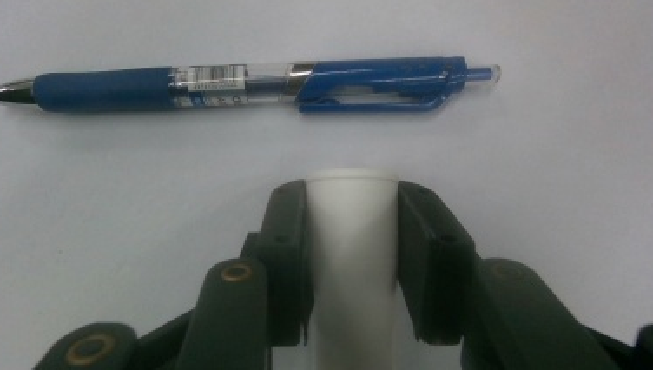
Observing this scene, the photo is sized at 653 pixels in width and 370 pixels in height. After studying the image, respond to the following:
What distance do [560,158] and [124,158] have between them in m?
0.13

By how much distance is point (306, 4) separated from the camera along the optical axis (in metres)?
0.12

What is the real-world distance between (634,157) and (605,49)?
0.117ft

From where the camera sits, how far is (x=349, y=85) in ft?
0.36

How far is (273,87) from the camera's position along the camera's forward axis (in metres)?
0.11

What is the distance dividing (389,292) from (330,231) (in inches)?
0.73

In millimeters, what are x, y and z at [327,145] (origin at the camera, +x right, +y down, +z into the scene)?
(0, -12, 116)

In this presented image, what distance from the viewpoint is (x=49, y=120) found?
0.374 ft

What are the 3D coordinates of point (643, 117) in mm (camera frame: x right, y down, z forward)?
(99, -21, 121)

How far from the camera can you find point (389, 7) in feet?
0.40

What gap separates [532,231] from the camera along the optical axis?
0.11 meters

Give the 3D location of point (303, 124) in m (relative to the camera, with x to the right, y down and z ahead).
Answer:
(-0.007, -0.019, 0.117)

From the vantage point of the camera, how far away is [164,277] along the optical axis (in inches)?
4.28

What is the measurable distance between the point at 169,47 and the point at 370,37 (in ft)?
0.21

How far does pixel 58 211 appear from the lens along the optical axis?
110 mm

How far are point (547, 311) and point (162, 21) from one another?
12.9 cm

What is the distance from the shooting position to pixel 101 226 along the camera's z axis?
0.11 meters
